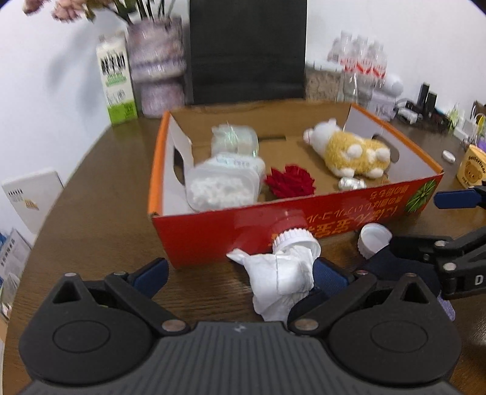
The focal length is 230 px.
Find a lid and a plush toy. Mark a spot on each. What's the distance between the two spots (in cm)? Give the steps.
Lid: pixel (299, 236), depth ≈ 17.2 cm
Plush toy: pixel (348, 155), depth ≈ 26.0 cm
Difference in the image plane ≈ 12.4 cm
Depth difference = 26.0 - 17.2 = 8.8 cm
Total distance = √(difference in the image plane² + depth difference²) = √(12.4² + 8.8²) = 15.2 cm
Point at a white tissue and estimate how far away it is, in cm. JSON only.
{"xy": [281, 277], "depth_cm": 15.7}
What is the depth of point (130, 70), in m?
0.413
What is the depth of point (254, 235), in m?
0.177
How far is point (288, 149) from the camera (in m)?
0.350
